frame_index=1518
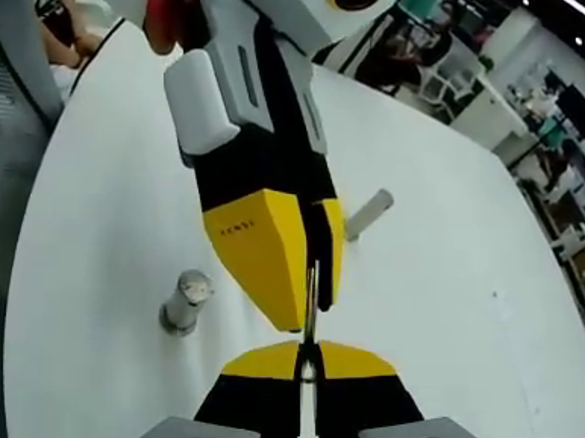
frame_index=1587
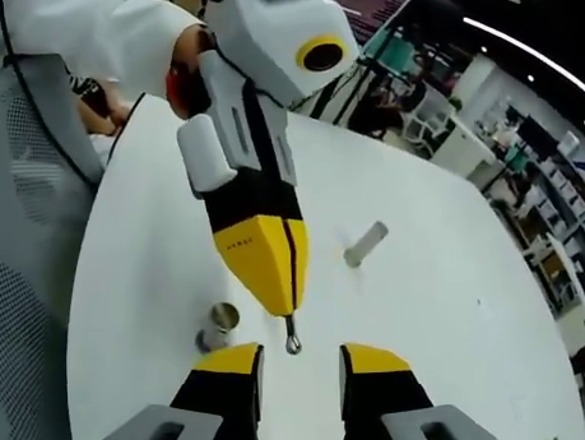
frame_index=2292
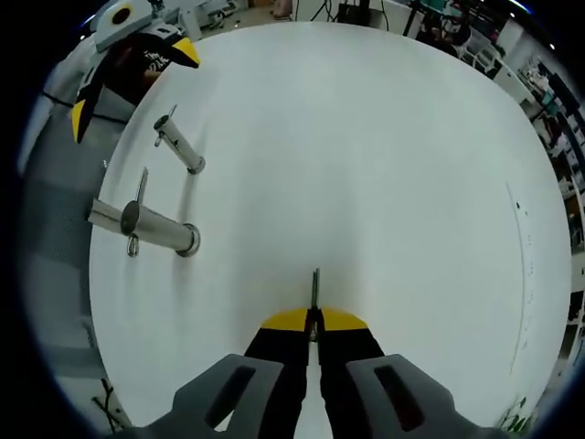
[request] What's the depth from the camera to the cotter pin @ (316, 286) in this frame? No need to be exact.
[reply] 5in
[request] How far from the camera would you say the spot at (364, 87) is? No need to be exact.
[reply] 7in
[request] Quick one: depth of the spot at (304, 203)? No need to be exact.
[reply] 6in
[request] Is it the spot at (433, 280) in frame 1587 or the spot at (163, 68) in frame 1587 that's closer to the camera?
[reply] the spot at (163, 68) in frame 1587
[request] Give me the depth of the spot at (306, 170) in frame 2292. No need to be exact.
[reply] 6in
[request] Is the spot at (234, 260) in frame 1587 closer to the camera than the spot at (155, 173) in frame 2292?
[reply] yes
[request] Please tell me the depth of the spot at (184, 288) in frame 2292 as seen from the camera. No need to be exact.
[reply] 5in
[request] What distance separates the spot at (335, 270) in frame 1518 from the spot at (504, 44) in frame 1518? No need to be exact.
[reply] 244in
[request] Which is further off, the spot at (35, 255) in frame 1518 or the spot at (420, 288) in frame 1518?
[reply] the spot at (420, 288) in frame 1518
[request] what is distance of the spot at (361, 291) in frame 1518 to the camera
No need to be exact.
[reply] 12in
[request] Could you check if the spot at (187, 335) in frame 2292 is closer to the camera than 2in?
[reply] no
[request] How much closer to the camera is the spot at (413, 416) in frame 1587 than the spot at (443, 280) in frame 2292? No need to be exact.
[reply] 3in
